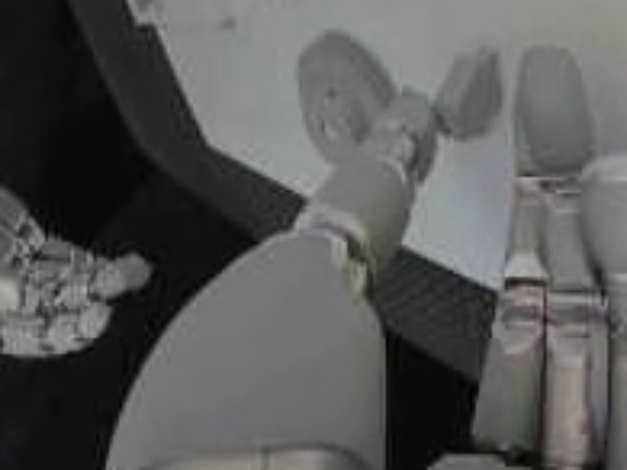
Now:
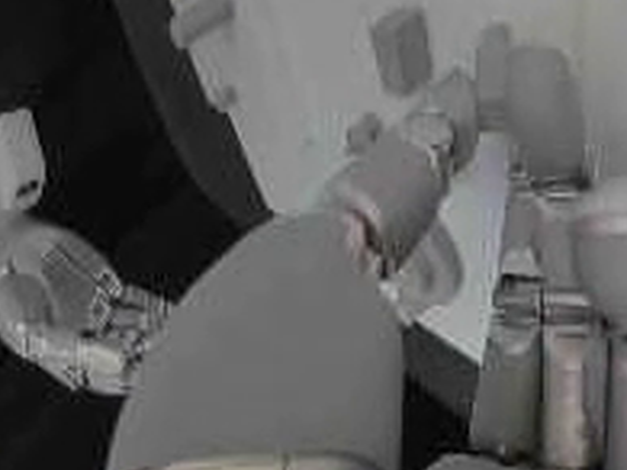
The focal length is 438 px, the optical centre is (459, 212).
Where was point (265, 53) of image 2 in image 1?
out of view
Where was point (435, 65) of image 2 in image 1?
out of view
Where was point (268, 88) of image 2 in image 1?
out of view
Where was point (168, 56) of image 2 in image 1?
out of view
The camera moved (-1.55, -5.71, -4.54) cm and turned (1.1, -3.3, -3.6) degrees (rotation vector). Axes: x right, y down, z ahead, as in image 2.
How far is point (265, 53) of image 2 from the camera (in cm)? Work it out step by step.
In image 1: out of view, so can't triangulate
Depth by eye: about 23.6 cm
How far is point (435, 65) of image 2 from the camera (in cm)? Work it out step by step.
In image 1: out of view, so can't triangulate
Depth by eye: about 15.7 cm
